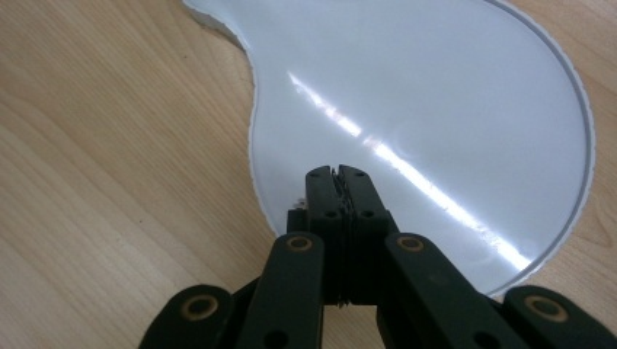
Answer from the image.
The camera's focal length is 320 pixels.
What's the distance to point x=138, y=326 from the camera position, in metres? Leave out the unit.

0.182

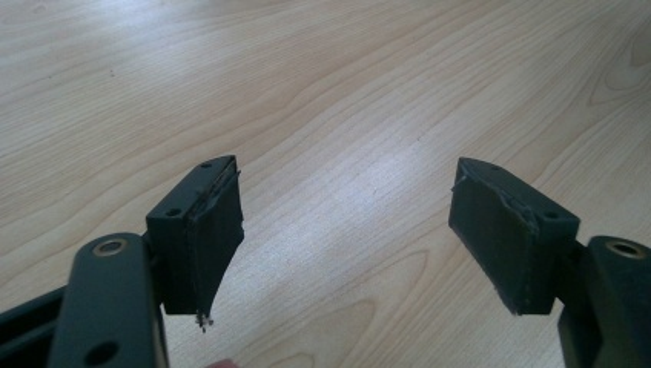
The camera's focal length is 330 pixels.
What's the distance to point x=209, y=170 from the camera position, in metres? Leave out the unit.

0.096

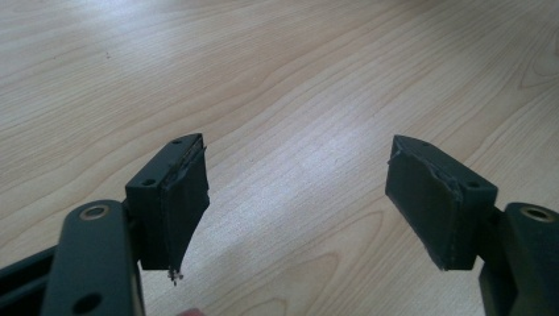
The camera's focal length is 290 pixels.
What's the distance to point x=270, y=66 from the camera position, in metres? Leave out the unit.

0.221

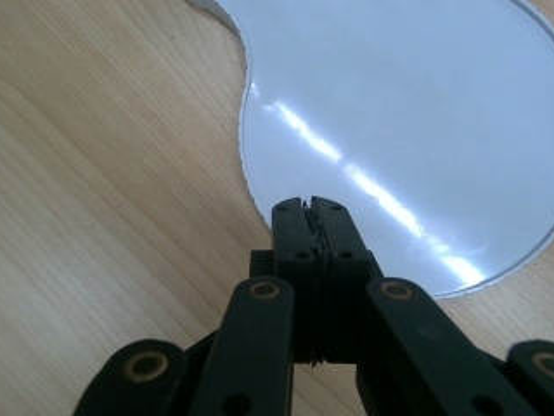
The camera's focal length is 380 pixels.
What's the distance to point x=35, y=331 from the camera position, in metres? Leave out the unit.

0.209

